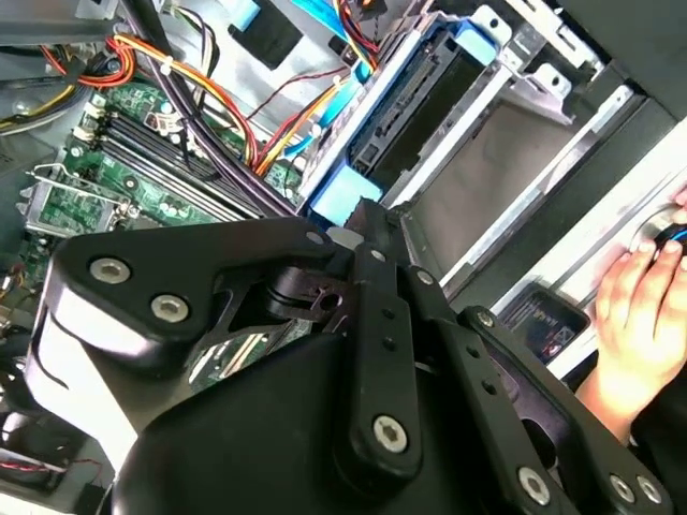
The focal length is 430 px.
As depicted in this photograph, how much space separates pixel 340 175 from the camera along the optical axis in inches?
7.54

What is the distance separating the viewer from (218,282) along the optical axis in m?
0.087

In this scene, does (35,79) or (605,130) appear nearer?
(605,130)

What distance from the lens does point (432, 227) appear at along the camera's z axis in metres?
0.308

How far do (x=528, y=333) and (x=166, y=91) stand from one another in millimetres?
379

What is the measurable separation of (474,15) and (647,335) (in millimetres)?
333

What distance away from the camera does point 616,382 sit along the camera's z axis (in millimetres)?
414

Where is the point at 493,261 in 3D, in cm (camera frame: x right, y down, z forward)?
(6.9, 0.3, 19.5)

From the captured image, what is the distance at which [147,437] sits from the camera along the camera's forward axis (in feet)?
0.187

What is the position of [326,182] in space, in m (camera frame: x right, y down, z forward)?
(-0.007, -0.034, 0.200)

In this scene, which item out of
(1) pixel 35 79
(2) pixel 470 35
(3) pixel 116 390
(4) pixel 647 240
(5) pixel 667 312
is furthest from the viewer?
(4) pixel 647 240

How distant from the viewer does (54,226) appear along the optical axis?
331 millimetres

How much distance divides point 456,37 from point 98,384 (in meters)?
0.166

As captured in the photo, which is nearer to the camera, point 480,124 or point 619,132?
point 619,132

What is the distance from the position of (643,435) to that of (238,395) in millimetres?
608

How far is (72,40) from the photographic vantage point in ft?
0.756

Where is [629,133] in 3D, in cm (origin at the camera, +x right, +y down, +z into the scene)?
(11.5, -4.9, 16.9)

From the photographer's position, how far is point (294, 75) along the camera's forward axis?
316 millimetres

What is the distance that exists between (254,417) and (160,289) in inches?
1.10

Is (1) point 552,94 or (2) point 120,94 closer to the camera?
(1) point 552,94

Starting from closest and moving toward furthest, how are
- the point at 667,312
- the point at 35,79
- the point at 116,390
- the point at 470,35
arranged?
1. the point at 116,390
2. the point at 470,35
3. the point at 35,79
4. the point at 667,312

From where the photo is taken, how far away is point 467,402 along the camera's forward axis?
0.254 feet

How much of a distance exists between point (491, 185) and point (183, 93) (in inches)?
7.54
